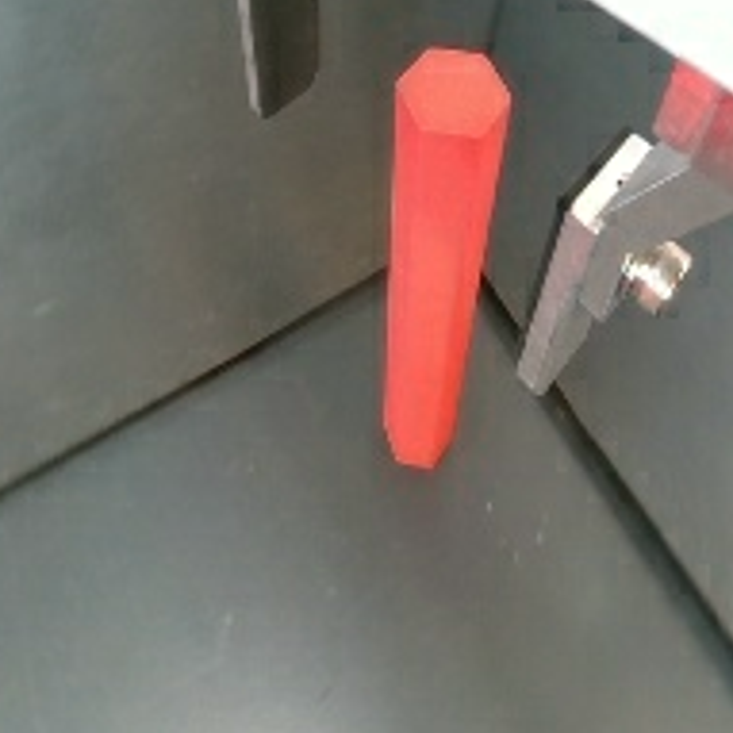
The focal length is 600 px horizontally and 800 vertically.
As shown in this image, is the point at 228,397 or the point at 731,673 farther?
the point at 228,397

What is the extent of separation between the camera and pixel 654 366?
0.876 ft

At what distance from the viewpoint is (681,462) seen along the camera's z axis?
0.846 ft

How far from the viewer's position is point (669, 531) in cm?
25.9

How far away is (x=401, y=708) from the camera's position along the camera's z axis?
24.3 cm

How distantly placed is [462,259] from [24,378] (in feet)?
0.660

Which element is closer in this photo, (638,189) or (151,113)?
(638,189)

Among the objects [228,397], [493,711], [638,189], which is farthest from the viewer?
[228,397]

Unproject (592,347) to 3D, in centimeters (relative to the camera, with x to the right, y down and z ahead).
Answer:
(10.7, -0.7, 28.4)

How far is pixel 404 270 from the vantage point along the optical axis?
0.204m

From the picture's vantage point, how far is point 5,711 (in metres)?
0.240

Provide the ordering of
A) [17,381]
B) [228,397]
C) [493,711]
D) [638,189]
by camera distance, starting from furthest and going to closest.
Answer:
[228,397] > [17,381] > [493,711] > [638,189]

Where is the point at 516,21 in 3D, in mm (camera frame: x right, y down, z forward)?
(82, -142, 321)

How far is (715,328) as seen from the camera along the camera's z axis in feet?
0.831

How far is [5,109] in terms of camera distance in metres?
0.249

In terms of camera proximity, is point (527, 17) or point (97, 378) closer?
point (97, 378)

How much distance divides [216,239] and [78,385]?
3.22 inches

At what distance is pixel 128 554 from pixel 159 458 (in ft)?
0.118

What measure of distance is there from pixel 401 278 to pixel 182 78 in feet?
0.462

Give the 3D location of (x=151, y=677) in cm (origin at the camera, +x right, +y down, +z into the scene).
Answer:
(-8.7, 9.4, 24.6)

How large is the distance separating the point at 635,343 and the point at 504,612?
4.23 inches

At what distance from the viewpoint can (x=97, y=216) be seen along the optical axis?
0.269 meters

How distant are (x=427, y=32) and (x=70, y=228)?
0.641 feet
